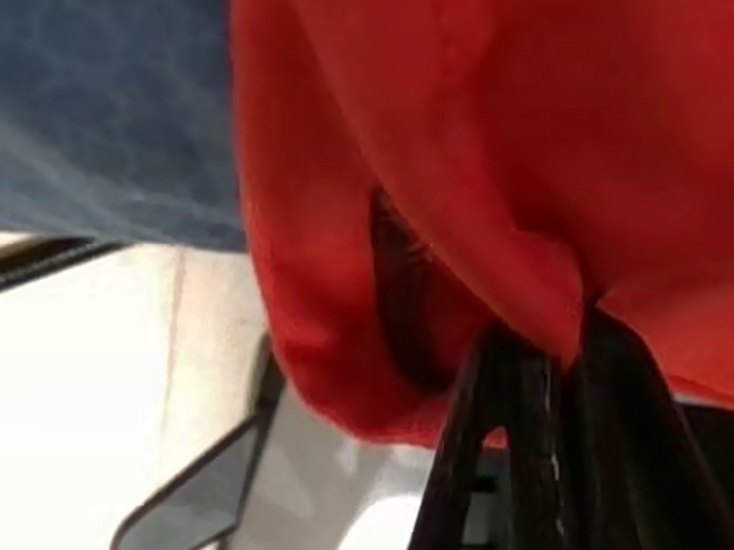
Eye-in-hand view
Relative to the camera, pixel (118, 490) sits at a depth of 74.7 centimetres.
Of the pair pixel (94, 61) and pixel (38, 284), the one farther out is pixel (38, 284).
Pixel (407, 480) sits 45.9 centimetres from the camera.
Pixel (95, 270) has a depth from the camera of 69.2 centimetres.
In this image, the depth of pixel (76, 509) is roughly 75.1 centimetres.
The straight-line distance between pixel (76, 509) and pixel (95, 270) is 17.9 centimetres.
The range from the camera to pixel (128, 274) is 69.0 centimetres.
